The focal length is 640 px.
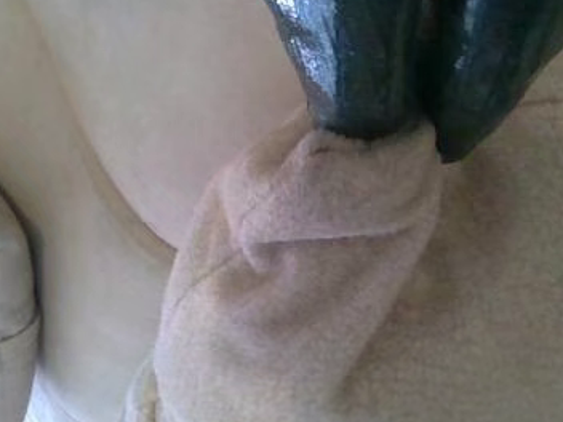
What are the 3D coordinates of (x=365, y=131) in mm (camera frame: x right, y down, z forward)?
(10, -9, 74)

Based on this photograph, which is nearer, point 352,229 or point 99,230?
point 352,229

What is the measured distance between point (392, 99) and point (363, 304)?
1.18 inches

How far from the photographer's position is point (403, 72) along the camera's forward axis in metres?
0.067

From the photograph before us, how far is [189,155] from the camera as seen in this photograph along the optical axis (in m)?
0.437

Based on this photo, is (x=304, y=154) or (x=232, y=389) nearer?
(x=304, y=154)

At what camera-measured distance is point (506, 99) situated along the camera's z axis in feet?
0.232

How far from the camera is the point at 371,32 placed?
6.2cm

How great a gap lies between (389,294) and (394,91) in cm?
3.1

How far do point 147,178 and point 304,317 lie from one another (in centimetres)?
40.4

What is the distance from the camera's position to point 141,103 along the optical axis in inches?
17.52

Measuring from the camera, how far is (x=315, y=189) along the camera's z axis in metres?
0.075

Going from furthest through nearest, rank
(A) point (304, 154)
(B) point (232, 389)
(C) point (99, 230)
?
1. (C) point (99, 230)
2. (B) point (232, 389)
3. (A) point (304, 154)

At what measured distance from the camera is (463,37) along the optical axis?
6.5 cm

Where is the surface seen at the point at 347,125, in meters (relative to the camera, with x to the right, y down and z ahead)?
(0.008, -0.010, 0.073)

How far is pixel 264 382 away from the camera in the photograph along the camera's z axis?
0.321 feet

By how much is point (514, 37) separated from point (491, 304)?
0.166 ft

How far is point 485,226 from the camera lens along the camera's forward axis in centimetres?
10.0

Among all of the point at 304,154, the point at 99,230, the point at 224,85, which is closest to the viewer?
the point at 304,154

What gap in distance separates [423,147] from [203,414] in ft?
0.213

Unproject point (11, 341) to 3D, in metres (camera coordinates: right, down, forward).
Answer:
(-0.273, 0.133, 0.687)

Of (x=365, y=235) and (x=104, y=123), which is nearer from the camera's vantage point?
(x=365, y=235)

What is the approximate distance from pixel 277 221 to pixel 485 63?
31 millimetres
